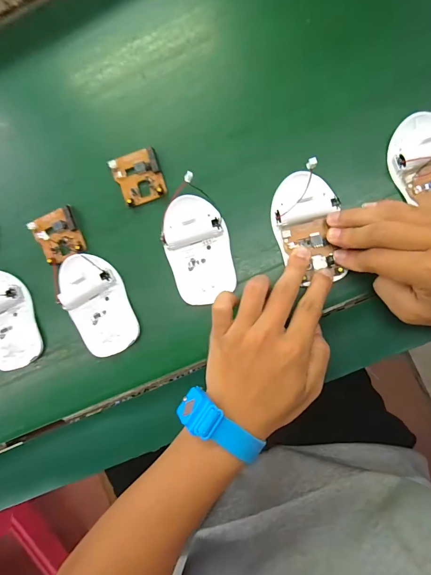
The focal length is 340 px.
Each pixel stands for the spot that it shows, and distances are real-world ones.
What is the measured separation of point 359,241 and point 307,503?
1.028 feet

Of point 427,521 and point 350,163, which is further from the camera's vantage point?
point 350,163

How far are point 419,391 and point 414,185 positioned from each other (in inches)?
36.40

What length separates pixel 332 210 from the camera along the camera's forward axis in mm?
285

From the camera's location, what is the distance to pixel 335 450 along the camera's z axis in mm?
420

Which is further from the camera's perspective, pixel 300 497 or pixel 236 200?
pixel 300 497

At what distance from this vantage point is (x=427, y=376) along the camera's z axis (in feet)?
3.285

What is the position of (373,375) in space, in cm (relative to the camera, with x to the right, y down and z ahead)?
(47.5, 26.5, 102.2)

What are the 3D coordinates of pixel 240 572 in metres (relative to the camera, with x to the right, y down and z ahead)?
(0.025, 0.285, 0.341)

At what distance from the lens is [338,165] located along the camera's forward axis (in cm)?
42.7

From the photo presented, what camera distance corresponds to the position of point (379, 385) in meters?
1.019

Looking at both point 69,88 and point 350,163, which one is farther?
point 69,88

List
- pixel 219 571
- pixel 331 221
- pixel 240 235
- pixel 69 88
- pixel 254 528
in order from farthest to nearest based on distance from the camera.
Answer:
pixel 69 88 > pixel 254 528 > pixel 219 571 > pixel 240 235 > pixel 331 221

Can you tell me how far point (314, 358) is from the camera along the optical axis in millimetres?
261

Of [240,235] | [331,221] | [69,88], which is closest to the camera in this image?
[331,221]

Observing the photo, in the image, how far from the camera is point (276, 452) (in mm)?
448

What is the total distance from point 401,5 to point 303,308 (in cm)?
35.2

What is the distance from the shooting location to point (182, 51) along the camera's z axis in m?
0.324

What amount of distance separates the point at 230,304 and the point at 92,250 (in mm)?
152

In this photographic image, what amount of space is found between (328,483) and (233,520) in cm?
12.1

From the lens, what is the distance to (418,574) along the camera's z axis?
272 mm

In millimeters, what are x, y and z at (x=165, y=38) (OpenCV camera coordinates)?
(-48, -236, 323)

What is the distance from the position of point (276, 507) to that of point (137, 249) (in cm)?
34.1
